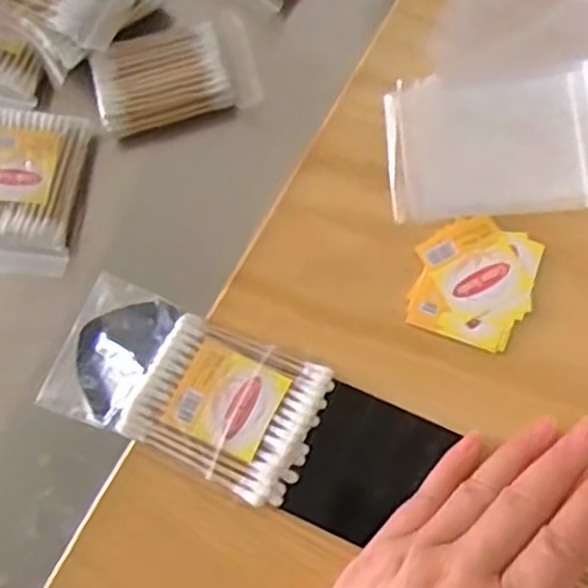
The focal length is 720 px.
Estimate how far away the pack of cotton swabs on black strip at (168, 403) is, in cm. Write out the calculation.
Edges: (66, 339), (307, 454)
Real span ≈ 11.7 cm
Span in pixels = sqrt((307 - 66)^2 + (454 - 339)^2) = 267 px
Depth = focal length * real span / span in pixels = 720 * 11.7 / 267 = 31.6 cm
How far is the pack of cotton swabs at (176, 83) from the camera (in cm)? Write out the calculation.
Edges: (95, 97), (253, 55)
Real span ≈ 9.3 cm
Span in pixels = sqrt((253 - 95)^2 + (97 - 55)^2) = 163 px
Depth = focal length * real span / span in pixels = 720 * 9.3 / 163 = 41.1 cm
